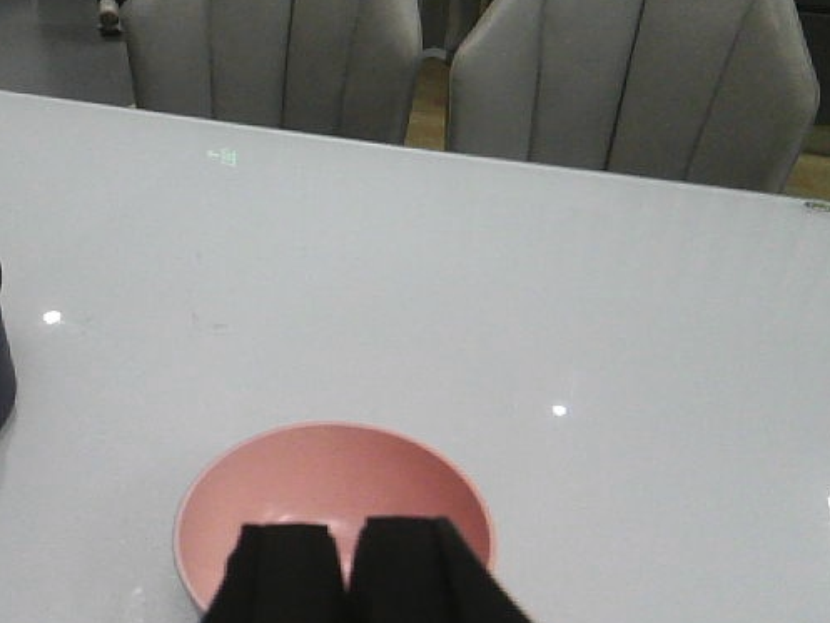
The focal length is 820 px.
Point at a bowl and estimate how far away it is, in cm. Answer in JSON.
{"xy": [326, 473], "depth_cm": 40.4}
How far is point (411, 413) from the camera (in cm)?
50.6
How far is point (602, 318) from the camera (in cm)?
60.3
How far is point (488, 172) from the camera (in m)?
0.826
